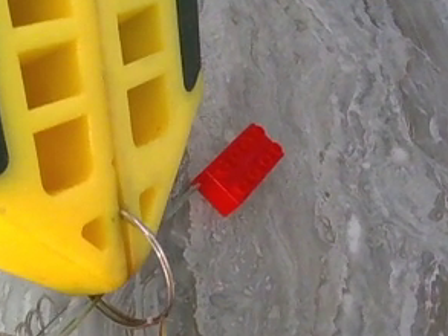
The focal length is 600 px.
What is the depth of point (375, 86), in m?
0.534
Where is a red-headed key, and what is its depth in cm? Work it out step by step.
Location: (251, 156)
Edge pixels: (222, 151), (255, 185)
Apparent size = √((255 − 222)² + (185 − 151)²) = 47 px
True size ≈ 3.0 cm
Depth = focal length × true size / apparent size = 600 × 3.0 / 47 = 38.3 cm
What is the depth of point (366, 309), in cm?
39.8
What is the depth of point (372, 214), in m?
0.448
